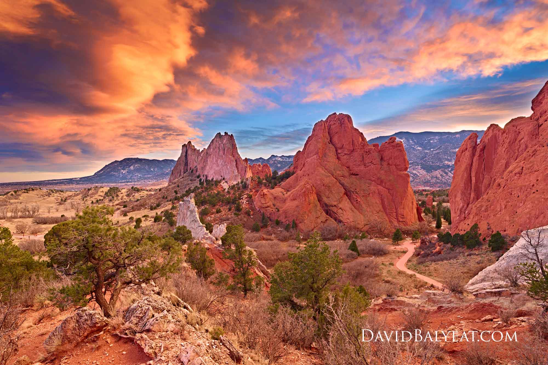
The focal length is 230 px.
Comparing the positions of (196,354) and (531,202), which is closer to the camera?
(196,354)

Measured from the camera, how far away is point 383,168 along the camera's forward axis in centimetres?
5794

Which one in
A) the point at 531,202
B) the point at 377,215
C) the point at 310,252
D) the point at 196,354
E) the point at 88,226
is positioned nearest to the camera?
the point at 196,354

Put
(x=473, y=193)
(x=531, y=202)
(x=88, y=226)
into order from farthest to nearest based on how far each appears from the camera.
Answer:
(x=473, y=193), (x=531, y=202), (x=88, y=226)

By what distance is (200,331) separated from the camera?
5.89 metres

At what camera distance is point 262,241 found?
125 ft

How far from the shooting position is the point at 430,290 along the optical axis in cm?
1841

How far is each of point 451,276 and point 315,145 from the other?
4341cm

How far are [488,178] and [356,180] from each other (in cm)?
2600

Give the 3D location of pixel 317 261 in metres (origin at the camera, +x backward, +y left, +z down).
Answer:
(-11.09, -2.10, 3.77)

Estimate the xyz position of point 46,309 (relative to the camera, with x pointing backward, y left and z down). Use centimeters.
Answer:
(-881, 865, 483)

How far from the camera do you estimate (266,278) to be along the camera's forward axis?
72.8 ft

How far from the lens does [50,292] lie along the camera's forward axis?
22.1 feet

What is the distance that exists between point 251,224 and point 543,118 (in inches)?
1866

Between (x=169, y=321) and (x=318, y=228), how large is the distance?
45.7m

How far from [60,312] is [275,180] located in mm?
58855

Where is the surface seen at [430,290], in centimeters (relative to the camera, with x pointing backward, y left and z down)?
(-1911, -1287, 891)

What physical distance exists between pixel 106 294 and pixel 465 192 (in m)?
48.2

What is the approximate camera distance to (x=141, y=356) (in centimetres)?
491

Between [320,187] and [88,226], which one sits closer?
[88,226]

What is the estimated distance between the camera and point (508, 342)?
26.1 ft

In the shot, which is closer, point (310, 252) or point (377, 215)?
point (310, 252)

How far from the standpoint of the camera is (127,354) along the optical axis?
5.04 m
